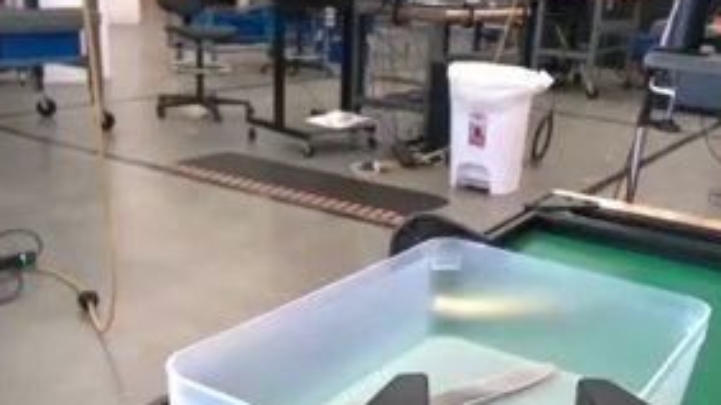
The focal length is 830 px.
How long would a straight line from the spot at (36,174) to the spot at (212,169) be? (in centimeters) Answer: 83 cm
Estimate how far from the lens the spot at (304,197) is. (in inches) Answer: 154 in
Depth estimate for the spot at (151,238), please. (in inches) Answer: 132 in
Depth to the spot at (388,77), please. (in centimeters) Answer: 579 cm
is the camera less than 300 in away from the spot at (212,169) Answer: yes
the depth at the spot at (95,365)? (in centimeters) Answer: 232 cm
